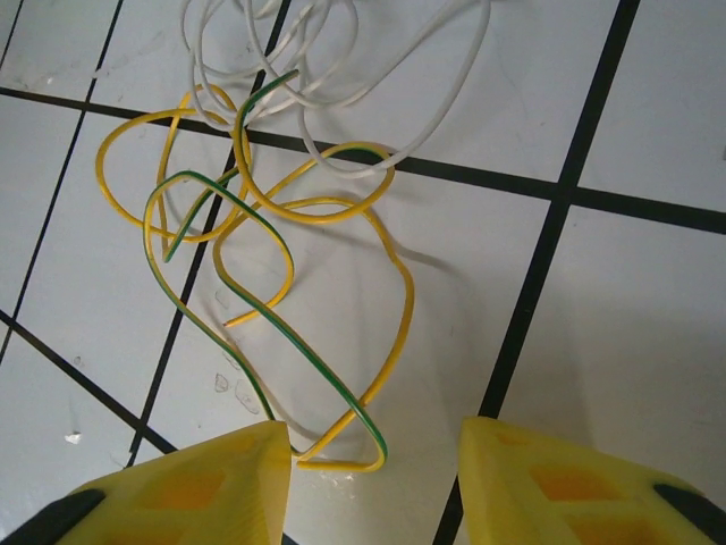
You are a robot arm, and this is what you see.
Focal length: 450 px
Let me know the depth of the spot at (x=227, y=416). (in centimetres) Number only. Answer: 12.7
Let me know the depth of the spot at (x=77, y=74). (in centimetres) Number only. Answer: 20.1
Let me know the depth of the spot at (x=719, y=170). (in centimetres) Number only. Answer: 8.1
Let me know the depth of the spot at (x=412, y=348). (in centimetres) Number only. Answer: 10.4
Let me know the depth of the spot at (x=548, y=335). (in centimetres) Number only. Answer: 9.0
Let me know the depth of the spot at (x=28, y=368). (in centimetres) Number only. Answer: 18.2
